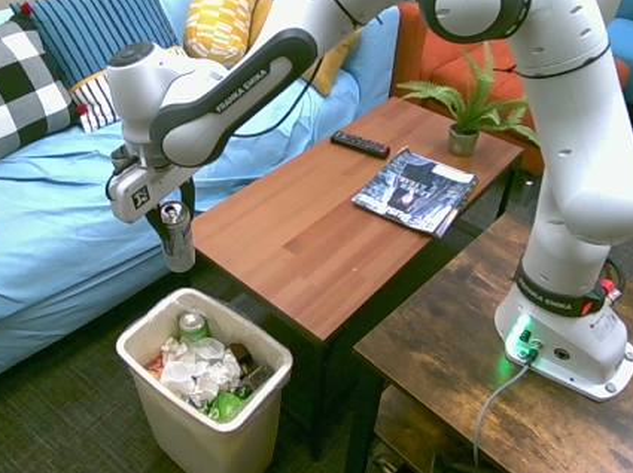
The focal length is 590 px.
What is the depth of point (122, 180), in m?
0.885
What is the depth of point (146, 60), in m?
0.808
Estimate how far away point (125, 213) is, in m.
0.902
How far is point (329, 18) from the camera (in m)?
0.719
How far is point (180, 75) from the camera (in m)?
0.831
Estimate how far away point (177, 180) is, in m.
0.975
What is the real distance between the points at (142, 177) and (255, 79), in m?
0.284
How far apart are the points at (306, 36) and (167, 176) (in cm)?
36.6
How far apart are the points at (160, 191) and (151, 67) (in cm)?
22.3
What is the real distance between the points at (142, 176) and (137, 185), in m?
0.015
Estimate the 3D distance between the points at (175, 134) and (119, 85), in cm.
12.8
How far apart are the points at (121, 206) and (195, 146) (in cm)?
20.6
